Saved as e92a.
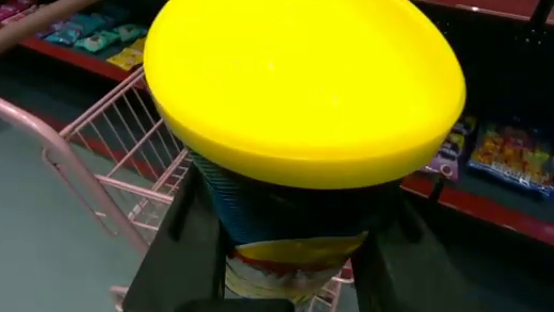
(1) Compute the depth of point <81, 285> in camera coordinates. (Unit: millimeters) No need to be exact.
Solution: 1118
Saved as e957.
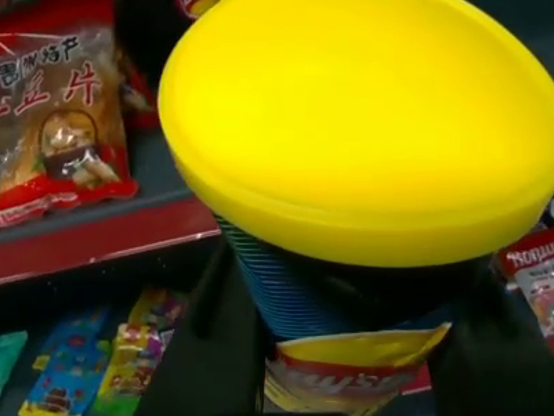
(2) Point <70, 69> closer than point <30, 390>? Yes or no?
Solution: yes
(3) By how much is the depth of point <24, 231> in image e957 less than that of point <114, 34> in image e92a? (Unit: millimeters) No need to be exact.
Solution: 700
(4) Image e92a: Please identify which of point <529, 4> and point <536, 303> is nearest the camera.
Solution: point <529, 4>
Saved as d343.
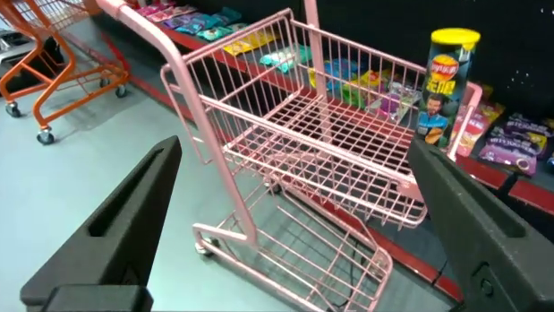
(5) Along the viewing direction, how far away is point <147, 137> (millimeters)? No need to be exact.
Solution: 1590
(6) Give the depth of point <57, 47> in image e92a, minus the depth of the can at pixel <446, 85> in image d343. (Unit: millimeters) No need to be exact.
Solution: 657
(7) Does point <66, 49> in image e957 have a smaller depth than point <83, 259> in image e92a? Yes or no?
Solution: yes
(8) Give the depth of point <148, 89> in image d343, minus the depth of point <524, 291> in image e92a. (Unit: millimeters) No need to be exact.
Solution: 805
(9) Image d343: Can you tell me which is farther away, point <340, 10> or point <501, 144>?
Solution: point <340, 10>
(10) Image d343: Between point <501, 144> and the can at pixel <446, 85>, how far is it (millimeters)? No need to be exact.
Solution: 347
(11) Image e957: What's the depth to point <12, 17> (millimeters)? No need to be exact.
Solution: 541
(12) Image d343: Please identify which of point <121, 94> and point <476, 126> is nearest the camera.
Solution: point <476, 126>
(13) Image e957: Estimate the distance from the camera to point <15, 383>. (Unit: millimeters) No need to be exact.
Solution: 892
